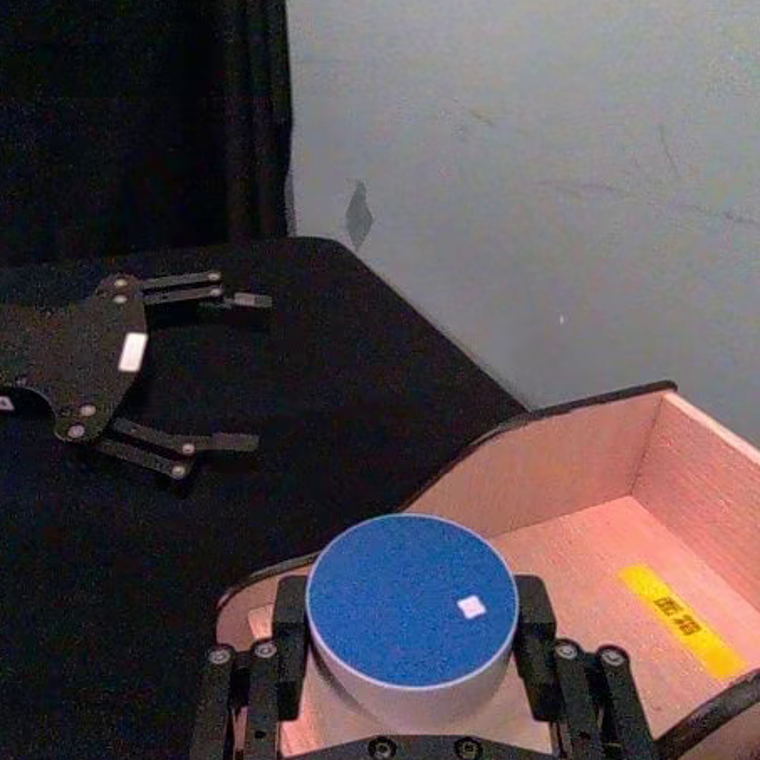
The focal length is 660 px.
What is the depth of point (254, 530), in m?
0.379
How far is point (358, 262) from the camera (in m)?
0.730
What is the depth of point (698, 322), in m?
0.350
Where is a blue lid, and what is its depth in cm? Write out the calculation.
Position in the image: (411, 598)
Edges: (307, 600), (517, 600)
Apparent size = 517 − 307 = 210 px
Real size ≈ 4.6 cm
Depth = focal length × real size ÷ apparent size = 660 × 4.6 ÷ 210 = 14.5 cm
